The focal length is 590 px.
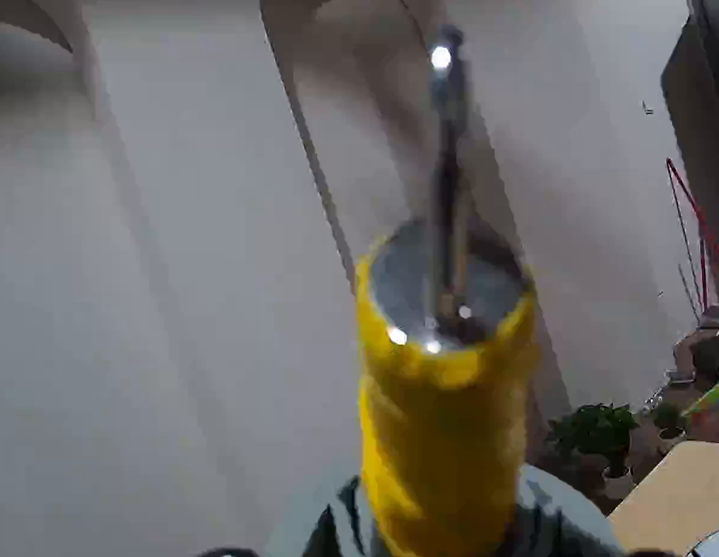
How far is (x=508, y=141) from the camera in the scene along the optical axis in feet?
7.308

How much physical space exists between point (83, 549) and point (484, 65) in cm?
207.6

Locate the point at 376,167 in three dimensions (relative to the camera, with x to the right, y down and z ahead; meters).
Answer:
(0.051, -0.403, 2.125)

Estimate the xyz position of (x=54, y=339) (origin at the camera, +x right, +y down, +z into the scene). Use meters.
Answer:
(-0.787, 0.153, 1.533)

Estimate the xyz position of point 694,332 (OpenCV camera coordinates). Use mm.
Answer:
(1900, 309, 3069)

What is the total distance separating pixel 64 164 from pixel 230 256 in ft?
1.652

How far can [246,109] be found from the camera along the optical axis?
167.6cm

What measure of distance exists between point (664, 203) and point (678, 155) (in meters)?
0.411

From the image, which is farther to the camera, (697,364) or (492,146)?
(697,364)

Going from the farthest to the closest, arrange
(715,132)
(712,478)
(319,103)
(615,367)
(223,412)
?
1. (715,132)
2. (615,367)
3. (319,103)
4. (223,412)
5. (712,478)

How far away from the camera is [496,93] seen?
2.226 meters

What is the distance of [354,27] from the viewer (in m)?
2.152

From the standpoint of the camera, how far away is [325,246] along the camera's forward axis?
69.23 inches

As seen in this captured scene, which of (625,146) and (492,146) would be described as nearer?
(492,146)

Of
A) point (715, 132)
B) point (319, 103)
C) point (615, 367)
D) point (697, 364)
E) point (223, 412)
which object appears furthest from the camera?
point (715, 132)

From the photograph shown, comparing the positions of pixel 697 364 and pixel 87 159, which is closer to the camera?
pixel 87 159

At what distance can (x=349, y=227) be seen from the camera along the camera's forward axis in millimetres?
2039

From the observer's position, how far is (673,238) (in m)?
3.227

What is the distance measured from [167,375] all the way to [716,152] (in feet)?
12.456

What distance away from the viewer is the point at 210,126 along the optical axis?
161.7 cm

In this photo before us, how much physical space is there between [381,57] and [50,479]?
174.6 centimetres

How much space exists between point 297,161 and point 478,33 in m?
1.007

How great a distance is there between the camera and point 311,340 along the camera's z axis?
170.1 centimetres
